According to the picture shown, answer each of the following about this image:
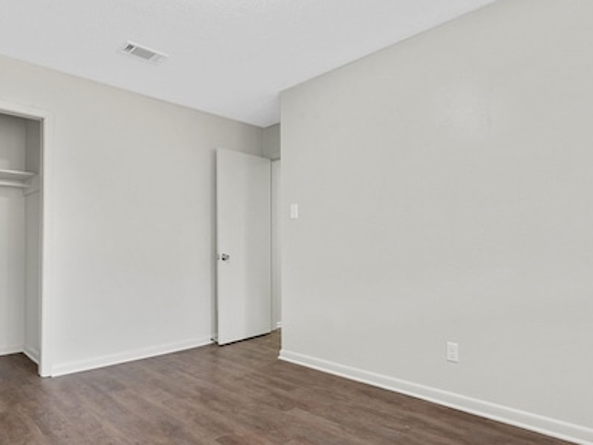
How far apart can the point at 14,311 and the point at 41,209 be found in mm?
1300

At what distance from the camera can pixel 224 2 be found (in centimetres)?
257

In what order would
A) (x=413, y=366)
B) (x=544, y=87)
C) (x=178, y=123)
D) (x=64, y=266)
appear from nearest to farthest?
1. (x=544, y=87)
2. (x=413, y=366)
3. (x=64, y=266)
4. (x=178, y=123)

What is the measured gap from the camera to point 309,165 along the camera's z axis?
364 centimetres

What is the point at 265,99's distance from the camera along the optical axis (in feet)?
13.6

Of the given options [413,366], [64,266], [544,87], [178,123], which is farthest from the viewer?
[178,123]

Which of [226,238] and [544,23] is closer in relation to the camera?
[544,23]

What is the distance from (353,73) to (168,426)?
9.58ft

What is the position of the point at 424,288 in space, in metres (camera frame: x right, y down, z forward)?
(0.91, 0.48, 2.75)

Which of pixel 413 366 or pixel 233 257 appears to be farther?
pixel 233 257

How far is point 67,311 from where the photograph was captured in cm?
345

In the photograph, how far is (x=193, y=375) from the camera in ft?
10.8

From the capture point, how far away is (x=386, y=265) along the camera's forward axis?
300 cm

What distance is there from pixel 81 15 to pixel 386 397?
3.31 meters

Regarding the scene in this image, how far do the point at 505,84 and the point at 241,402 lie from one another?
268 cm

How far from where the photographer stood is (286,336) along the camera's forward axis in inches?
147

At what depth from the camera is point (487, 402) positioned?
7.84 feet

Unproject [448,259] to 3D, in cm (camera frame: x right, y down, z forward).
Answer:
(103, 25, 264)

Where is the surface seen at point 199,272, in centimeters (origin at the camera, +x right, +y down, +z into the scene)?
(-107, 56, 438)

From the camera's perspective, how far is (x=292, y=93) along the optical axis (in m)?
3.85

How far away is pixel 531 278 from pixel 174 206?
332 cm

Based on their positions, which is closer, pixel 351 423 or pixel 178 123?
pixel 351 423

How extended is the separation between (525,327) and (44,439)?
111 inches
